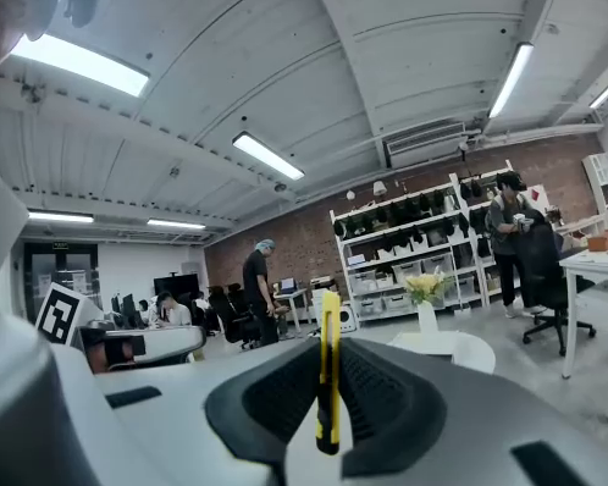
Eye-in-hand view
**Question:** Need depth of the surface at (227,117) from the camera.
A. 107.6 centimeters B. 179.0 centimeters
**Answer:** B.

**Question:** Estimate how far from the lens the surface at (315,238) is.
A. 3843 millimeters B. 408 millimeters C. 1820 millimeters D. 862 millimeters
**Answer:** A.

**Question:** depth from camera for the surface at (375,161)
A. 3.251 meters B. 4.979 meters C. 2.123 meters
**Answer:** A.

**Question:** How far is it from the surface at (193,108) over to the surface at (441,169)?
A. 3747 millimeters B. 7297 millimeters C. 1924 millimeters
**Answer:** A.

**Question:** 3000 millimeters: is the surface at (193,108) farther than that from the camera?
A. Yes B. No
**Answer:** B.

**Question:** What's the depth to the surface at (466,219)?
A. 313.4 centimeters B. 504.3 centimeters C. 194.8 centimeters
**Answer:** C.

